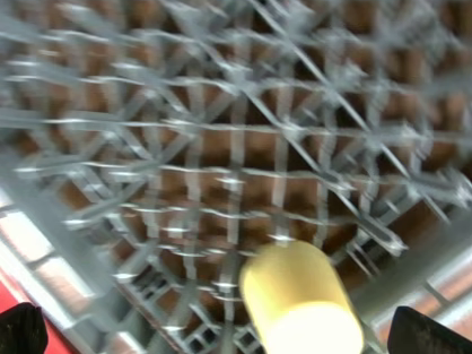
Prompt: Does reaching the yellow cup at 300,313 mean moving the hand left or right?
Response: right

Prompt: Does reaching the grey dishwasher rack at 193,155 mean moving the hand left or right?
Response: left

Prompt: how much further does the gripper need to advance to be level with the yellow cup at 300,313
In centimeters, please. Leave out the unit.
Response: 10.0

